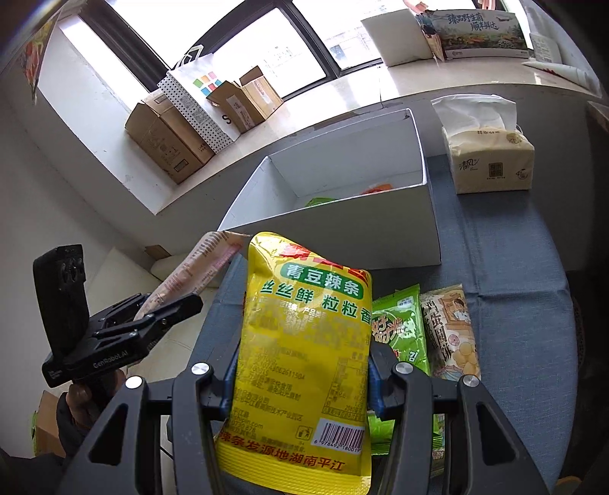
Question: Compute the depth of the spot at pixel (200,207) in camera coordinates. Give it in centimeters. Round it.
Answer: 71 cm

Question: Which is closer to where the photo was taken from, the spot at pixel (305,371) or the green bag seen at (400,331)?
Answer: the spot at pixel (305,371)

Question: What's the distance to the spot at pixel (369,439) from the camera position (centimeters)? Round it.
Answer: 7 cm

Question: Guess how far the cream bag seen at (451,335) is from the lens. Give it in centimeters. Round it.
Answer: 16 cm

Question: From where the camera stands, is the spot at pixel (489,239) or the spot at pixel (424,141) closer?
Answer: the spot at pixel (489,239)

